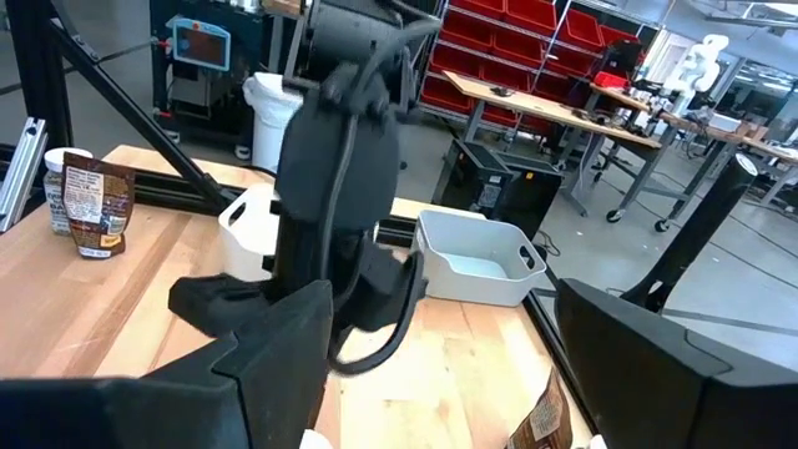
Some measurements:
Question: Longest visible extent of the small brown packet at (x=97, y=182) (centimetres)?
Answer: 12.0 centimetres

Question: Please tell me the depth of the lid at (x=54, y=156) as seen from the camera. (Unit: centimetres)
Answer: 47.1 centimetres

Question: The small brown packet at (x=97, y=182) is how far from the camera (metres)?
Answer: 0.469 metres

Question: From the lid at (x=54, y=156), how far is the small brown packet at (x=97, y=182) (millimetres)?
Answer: 62 millimetres

